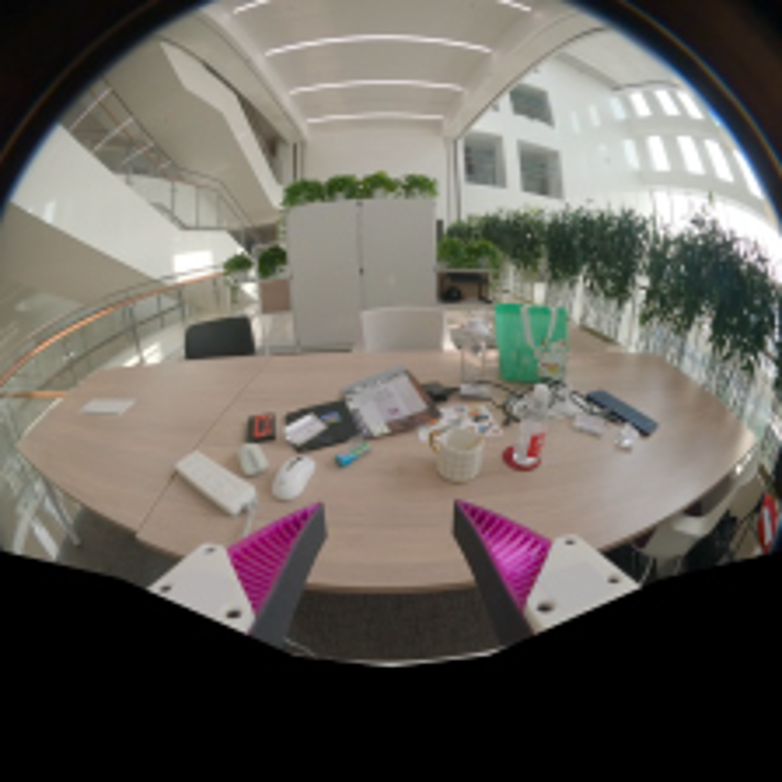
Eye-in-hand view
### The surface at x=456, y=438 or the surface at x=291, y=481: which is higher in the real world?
surface at x=456, y=438

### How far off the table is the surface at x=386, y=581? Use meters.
0.000

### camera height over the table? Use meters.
0.418

